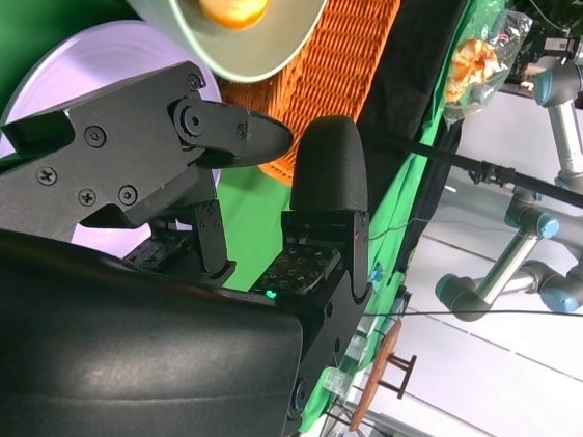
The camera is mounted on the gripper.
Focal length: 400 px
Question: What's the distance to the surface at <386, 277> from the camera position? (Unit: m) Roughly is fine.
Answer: ~1.24 metres

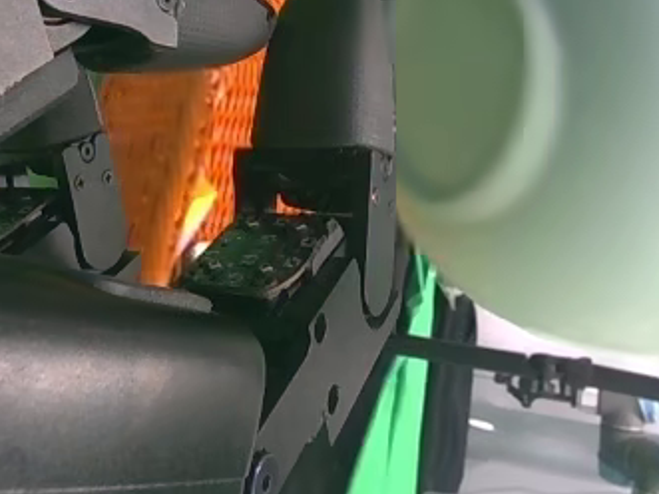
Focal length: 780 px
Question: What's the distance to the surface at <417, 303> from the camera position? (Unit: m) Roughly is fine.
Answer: ~1.02 metres

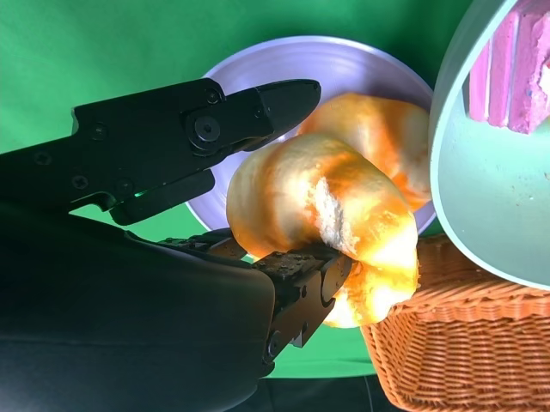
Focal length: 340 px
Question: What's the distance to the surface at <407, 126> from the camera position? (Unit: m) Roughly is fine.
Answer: ~0.19 metres

